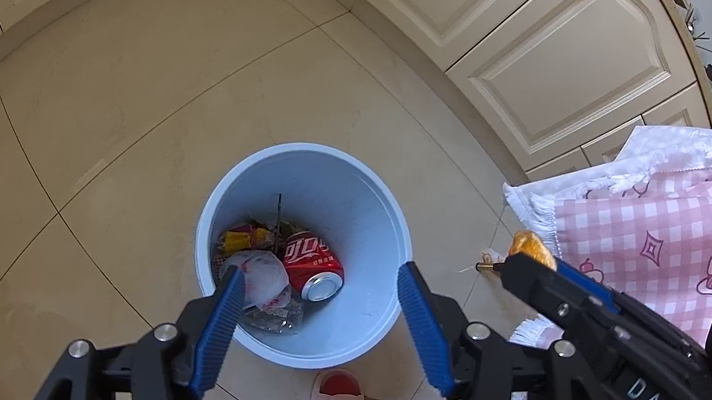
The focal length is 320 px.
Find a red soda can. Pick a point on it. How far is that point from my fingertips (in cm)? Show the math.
Where the fingertips would meet: pixel (319, 273), depth ~ 13.1 cm
Red soda can: pixel (312, 267), depth ~ 46.6 cm
Ahead = object depth - fingertip depth = 46.6 - 13.1 = 33.5 cm
Right of the fingertips ~ -1.1 cm
Down from the fingertips ~ 8.1 cm
Straight-line distance = sqrt(ahead**2 + right**2 + down**2) = sqrt(33.5**2 + (-1.1)**2 + 8.1**2) = 34.5 cm
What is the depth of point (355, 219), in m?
0.44
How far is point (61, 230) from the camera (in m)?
0.42
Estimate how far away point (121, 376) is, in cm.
6.1
